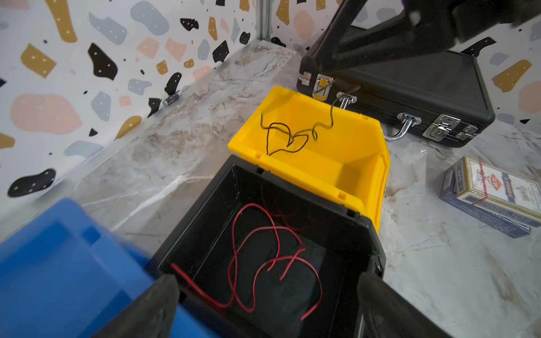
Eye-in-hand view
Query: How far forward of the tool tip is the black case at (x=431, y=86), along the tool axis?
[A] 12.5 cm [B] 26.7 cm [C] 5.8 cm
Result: B
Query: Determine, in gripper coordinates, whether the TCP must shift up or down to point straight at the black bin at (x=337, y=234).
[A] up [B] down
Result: B
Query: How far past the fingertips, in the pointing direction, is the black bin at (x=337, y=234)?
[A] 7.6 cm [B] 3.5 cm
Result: A
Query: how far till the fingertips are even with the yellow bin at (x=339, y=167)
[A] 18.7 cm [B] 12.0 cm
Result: A
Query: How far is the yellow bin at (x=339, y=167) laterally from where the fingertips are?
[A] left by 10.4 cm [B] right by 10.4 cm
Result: B
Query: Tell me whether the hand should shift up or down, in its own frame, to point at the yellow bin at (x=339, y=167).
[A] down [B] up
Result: A
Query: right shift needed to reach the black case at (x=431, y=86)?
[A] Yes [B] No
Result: A
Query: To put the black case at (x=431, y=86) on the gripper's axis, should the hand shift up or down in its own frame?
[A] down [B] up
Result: B
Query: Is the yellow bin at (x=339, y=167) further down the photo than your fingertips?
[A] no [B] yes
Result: A
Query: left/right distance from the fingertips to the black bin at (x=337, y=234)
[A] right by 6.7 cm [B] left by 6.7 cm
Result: A
